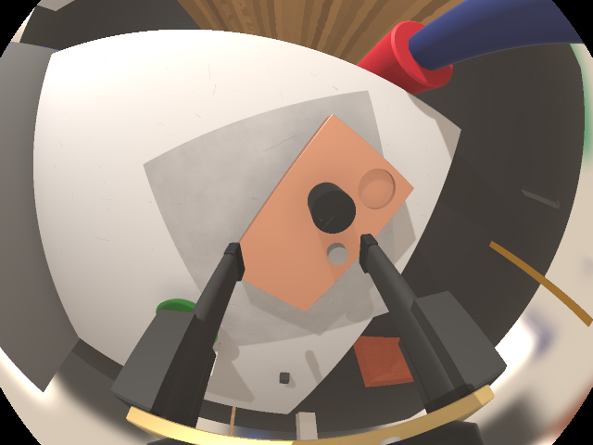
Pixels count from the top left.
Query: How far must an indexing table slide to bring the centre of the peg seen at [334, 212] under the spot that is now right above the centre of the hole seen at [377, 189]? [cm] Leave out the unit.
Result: 5.3
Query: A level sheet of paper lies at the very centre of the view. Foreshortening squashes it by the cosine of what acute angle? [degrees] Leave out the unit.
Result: 21
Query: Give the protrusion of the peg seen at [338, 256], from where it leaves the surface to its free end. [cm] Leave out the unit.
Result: 1.0
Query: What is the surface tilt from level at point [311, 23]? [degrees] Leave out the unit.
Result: 90
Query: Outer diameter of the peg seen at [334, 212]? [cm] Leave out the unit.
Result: 3.5
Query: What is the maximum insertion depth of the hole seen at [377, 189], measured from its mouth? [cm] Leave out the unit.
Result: 0.5
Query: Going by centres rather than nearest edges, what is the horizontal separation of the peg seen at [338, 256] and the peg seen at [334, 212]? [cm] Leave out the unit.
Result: 5.6
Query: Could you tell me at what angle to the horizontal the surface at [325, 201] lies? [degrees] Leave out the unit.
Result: 0
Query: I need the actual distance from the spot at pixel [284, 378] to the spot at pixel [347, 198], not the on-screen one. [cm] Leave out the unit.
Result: 37.5
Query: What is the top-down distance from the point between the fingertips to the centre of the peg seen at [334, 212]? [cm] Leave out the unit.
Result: 3.6
